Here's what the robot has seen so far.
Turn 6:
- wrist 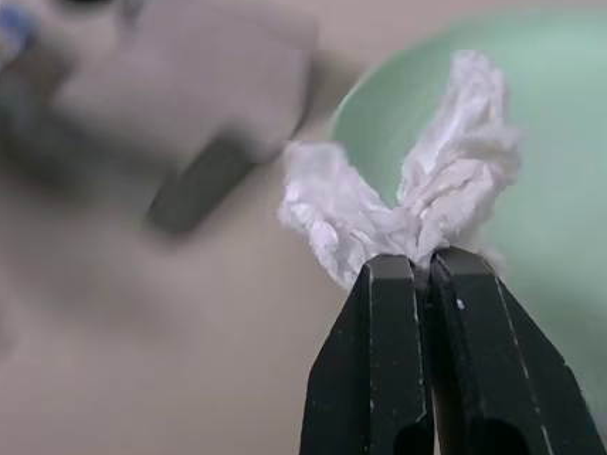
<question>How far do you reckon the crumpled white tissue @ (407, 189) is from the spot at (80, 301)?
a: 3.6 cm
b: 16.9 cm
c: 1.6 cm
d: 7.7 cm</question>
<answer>b: 16.9 cm</answer>
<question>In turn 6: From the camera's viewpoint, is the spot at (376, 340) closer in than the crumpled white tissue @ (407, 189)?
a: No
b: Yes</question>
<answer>b: Yes</answer>
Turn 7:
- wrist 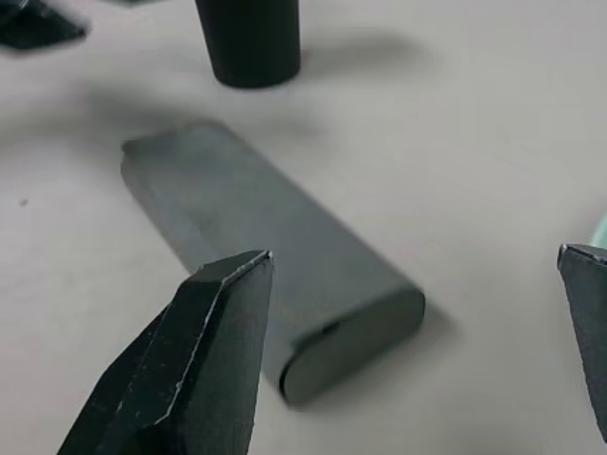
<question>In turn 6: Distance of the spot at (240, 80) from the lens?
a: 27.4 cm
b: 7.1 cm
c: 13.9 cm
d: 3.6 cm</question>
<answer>a: 27.4 cm</answer>
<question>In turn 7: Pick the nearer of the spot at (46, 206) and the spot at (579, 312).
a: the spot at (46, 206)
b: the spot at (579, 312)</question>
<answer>b: the spot at (579, 312)</answer>
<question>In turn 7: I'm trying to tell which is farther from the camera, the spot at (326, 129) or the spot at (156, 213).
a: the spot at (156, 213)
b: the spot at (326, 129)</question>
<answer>b: the spot at (326, 129)</answer>
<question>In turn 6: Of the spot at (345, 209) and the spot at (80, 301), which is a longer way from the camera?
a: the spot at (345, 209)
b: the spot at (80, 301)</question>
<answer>b: the spot at (80, 301)</answer>
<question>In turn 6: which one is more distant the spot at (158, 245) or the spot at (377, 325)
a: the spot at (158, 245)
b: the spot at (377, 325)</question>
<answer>a: the spot at (158, 245)</answer>
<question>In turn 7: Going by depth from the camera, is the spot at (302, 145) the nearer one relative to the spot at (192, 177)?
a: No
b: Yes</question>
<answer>a: No</answer>
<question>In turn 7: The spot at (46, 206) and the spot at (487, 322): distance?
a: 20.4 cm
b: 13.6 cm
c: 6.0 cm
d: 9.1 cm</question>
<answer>a: 20.4 cm</answer>
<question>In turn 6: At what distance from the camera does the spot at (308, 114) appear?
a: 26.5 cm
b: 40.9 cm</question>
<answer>a: 26.5 cm</answer>
